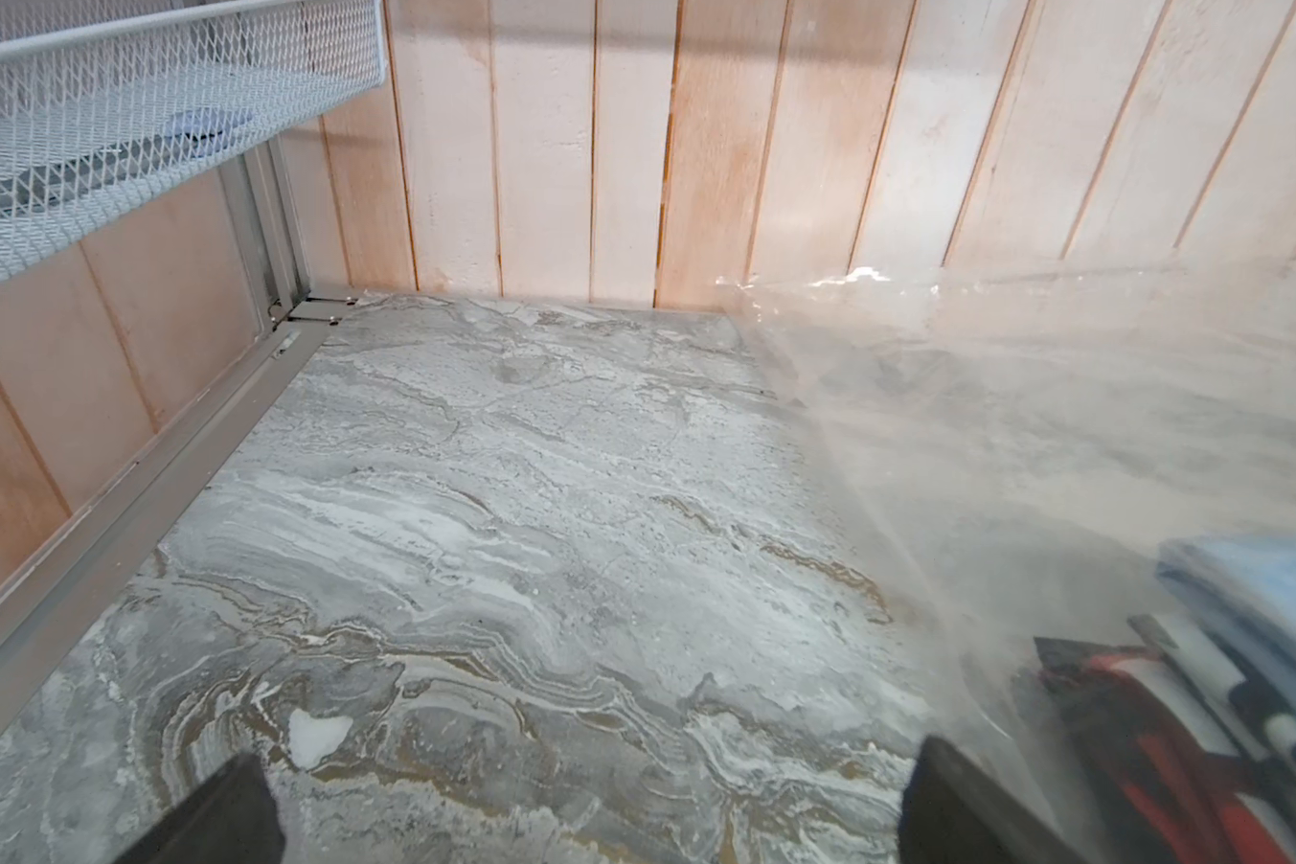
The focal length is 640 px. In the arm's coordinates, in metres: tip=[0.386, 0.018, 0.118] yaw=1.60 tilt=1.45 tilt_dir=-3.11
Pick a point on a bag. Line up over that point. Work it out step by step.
Bag: at (1078, 436)
Spot straight below the gripper: below the picture
Offset right in the picture ~ 0.261 m
Offset up in the picture ~ 0.225 m
Picture right, in the arm's axes = (cos(yaw), sin(yaw)) = (cos(1.60), sin(1.60)) = (-0.029, 1.000)
Picture up, in the arm's axes = (-sin(yaw), cos(yaw)) = (-1.000, -0.029)
Move = offset right * picture right + offset up * picture up = 0.261 * (-0.029, 1.000) + 0.225 * (-1.000, -0.029) = (-0.233, 0.254) m
New position = tip + move = (0.386, 0.018) + (-0.233, 0.254) = (0.153, 0.272) m
Length of the move = sqrt((-0.233)**2 + 0.254**2) = 0.345 m
Lined up to begin with (within 0.02 m)? 0.345 >= 0.02, so no
